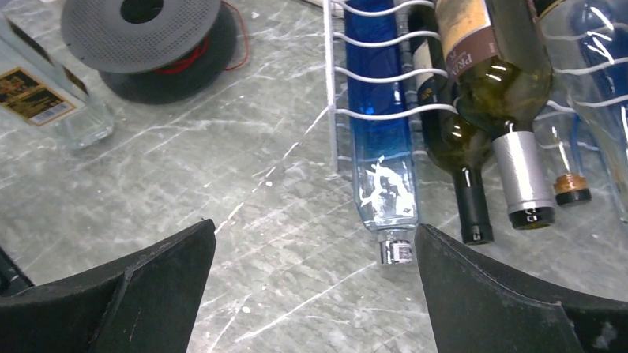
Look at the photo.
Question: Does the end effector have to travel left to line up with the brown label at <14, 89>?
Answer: Yes.

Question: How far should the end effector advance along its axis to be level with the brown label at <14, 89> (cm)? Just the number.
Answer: 19.7

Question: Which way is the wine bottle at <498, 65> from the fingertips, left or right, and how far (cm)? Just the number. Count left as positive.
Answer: -13.3

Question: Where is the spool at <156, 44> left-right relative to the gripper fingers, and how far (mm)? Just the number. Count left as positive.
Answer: 194

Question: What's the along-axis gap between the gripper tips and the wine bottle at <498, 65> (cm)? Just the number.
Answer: 15.0

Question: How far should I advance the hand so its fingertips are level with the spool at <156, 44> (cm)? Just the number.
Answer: 30.1

